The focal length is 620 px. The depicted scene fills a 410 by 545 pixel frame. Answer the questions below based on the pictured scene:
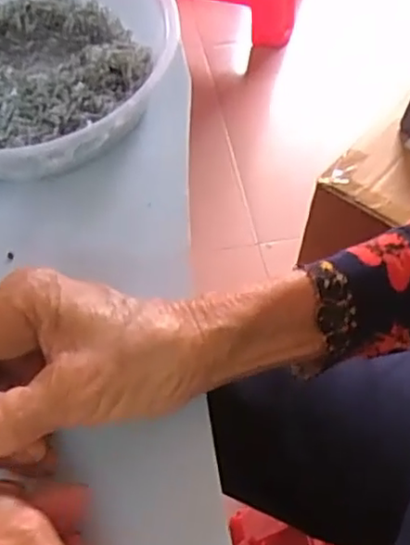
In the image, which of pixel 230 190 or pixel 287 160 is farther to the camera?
pixel 287 160

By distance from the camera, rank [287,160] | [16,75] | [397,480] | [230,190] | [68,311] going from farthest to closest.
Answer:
[287,160] > [230,190] > [397,480] > [16,75] > [68,311]

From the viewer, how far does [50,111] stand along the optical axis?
0.378 metres

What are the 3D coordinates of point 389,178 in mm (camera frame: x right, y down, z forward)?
(198, -100, 687)

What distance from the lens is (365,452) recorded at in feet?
1.509

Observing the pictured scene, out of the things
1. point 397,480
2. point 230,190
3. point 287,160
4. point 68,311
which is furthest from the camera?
point 287,160

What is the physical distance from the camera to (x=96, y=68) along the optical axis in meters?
0.383

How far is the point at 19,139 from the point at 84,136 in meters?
0.059

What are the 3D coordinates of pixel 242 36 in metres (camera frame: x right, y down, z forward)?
(0.089, -0.565, 1.544)

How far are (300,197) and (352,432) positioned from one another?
1.331 metres

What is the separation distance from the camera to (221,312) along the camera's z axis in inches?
10.13

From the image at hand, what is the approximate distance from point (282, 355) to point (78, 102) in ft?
0.665

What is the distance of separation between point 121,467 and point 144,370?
68 mm

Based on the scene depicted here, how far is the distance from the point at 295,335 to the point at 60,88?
21.8 centimetres

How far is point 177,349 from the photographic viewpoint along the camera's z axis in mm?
239

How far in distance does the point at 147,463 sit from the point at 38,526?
86 mm

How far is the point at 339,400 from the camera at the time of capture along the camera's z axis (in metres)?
0.469

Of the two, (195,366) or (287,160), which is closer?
(195,366)

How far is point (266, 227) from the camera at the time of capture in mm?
1636

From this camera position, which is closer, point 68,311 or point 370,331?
point 68,311

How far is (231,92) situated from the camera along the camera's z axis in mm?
1596

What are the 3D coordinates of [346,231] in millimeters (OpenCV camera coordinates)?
(146, -42, 651)

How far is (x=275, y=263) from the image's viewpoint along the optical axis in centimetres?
120.2
